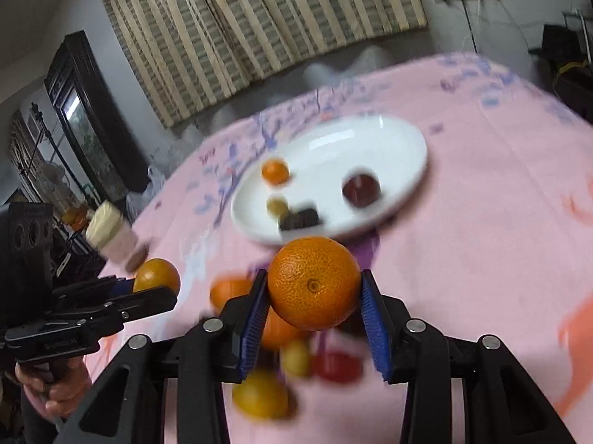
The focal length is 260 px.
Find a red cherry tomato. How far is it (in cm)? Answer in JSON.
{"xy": [340, 368], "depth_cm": 13.9}
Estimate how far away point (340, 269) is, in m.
0.106
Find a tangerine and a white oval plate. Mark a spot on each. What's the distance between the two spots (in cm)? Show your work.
Tangerine: pixel (314, 274), depth: about 10.4 cm
White oval plate: pixel (385, 146), depth: about 33.7 cm
Difference in the image plane: about 14.7 cm
Depth difference = 33.7 - 10.4 = 23.3 cm
Straight-line distance = sqrt(difference in the image plane^2 + depth difference^2) = sqrt(14.7^2 + 23.3^2) = 27.5 cm
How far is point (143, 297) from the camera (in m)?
0.136
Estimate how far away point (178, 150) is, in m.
1.270
